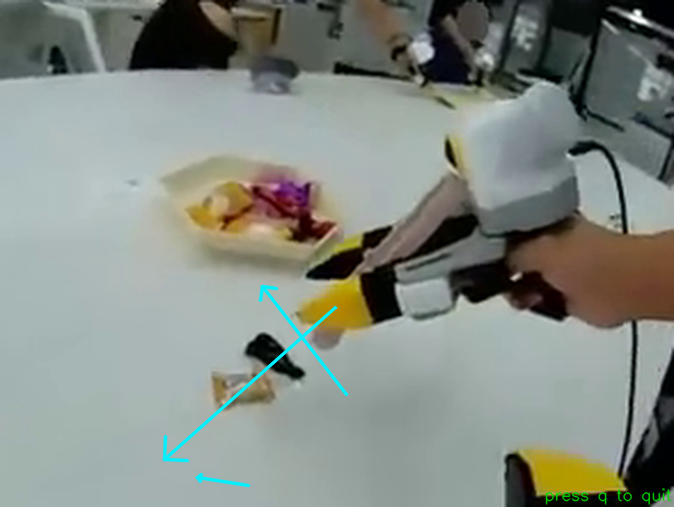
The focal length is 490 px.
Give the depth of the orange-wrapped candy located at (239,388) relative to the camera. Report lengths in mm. ~328 millimeters
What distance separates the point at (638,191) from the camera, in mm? ~1297 millimeters
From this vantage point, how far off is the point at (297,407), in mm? ~337 millimeters
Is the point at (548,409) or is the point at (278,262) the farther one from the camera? the point at (278,262)
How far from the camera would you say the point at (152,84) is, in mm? ~961 millimeters
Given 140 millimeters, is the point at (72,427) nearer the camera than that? no
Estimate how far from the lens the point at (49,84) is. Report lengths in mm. ~845 millimeters
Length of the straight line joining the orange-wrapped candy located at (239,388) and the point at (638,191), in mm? ~1433 millimeters
